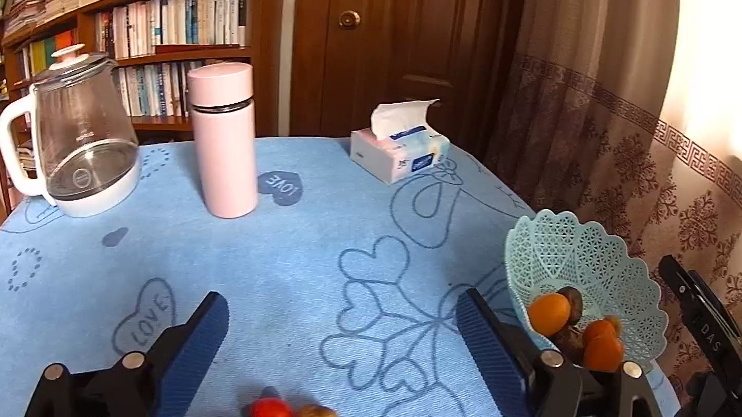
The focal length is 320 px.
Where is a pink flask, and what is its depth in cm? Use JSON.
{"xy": [220, 90], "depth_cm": 25.8}
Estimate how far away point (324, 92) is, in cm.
113.7
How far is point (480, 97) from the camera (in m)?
1.09
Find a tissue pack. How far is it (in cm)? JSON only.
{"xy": [401, 146], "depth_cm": 41.9}
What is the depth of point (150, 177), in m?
0.39
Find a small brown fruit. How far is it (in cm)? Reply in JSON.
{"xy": [576, 302], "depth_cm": 23.1}
